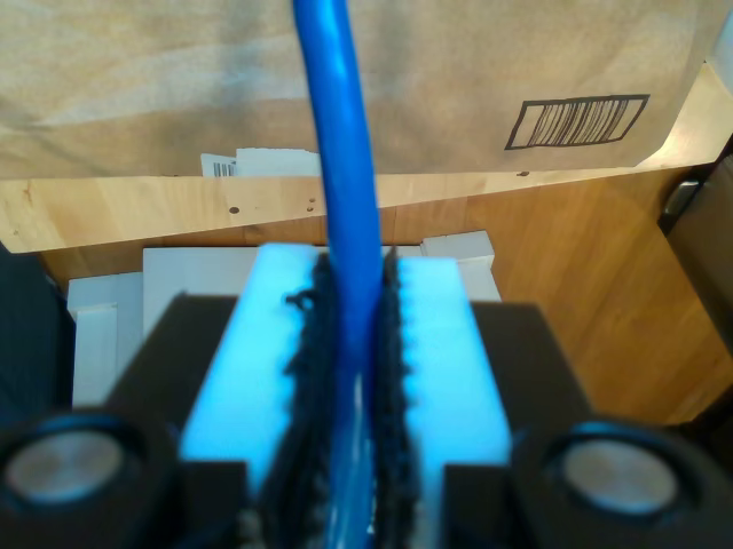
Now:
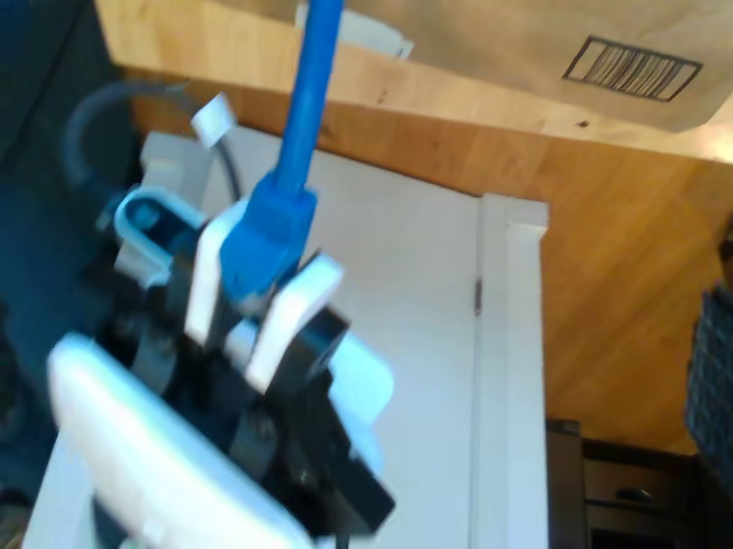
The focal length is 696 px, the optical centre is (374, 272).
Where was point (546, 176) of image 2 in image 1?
[477, 205]
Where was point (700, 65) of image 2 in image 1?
[646, 96]
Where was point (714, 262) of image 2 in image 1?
[659, 236]
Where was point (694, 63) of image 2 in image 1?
[639, 96]
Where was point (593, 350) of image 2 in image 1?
[571, 353]
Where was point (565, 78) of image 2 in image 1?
[508, 148]
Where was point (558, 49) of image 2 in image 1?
[494, 123]
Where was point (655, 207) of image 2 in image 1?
[587, 204]
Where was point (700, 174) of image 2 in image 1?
hidden
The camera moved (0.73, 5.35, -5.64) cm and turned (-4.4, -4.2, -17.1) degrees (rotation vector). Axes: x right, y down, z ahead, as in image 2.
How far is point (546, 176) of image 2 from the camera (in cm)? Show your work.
Match in image 1: (477, 205)
Lens distortion: small
With the camera's turn undone = (477, 205) rotated by (4.4, 4.2, 17.1) degrees = (554, 192)
Disparity in y = 192 - 176 = 16 px
Pixels from centre = 192 - 272 = -80 px
Depth = (focal length × move down - pixels from centre × move ahead) / disparity = (696 × 5.35 - (-80) × (-5.64)) / 16 = (3723.6 - 451.2) / 16 = 3272.4 / 16 = 204.5 cm
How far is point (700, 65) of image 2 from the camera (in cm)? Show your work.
Match in image 1: (646, 96)
Lens distortion: small
With the camera's turn undone = (646, 96) rotated by (4.4, 4.2, 17.1) degrees = (762, 133)
Disparity in y = 133 - 65 = 68 px
Pixels from centre = 133 - 272 = -139 px
Depth = (focal length × move down - pixels from centre × move ahead) / disparity = (696 × 5.35 - (-139) × (-5.64)) / 68 = (3723.6 - 783.96) / 68 = 2939.64 / 68 = 43.2 cm
